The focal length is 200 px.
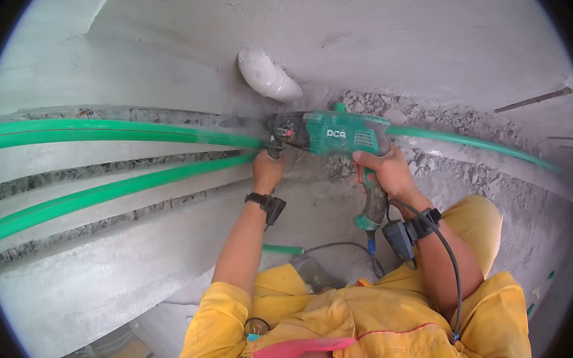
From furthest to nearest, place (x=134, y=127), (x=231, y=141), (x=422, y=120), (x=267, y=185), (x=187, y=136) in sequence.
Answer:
(x=422, y=120) → (x=267, y=185) → (x=231, y=141) → (x=187, y=136) → (x=134, y=127)

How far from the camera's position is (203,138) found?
0.332 m

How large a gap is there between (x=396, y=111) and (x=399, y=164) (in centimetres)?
32.0

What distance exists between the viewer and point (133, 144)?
0.934 feet

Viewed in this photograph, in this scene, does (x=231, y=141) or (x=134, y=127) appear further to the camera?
(x=231, y=141)

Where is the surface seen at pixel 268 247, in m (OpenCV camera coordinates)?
(-0.069, 0.265, 0.754)

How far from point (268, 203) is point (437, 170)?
1.760 feet

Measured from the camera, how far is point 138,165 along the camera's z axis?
336 millimetres

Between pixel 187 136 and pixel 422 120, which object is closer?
pixel 187 136

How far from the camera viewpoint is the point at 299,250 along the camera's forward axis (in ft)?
2.221

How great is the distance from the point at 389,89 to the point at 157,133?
570 mm

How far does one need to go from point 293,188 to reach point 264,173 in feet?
0.708

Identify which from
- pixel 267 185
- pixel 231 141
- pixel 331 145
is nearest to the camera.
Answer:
pixel 331 145

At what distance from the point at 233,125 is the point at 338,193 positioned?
0.380m

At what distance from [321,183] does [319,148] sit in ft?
0.826

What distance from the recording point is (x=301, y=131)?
0.411 m

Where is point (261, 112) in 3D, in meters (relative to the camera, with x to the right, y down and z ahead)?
(-0.077, -0.209, 0.608)

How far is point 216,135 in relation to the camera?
35.5 cm

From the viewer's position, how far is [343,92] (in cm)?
57.2

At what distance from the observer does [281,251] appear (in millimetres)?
717

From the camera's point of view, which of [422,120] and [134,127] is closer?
[134,127]

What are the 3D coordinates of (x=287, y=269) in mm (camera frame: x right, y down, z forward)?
(4, 254, 528)

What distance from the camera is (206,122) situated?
510mm
